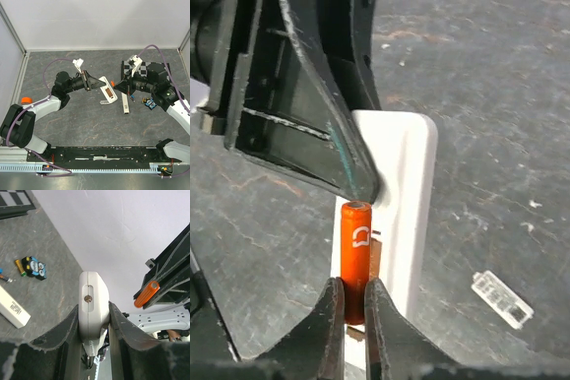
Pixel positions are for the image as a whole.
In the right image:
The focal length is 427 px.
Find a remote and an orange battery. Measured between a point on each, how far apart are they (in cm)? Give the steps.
Remote: at (407, 188), depth ≈ 19.4 cm
Orange battery: at (356, 247), depth ≈ 13.9 cm
Offset in the image plane ≈ 3.4 cm
Depth offset = 19.4 - 13.9 = 5.5 cm
Distance = √(offset in the image plane² + depth offset²) = √(3.4² + 5.5²) = 6.5 cm
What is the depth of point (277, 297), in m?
0.497
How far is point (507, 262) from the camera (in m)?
0.406
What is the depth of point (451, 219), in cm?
44.7
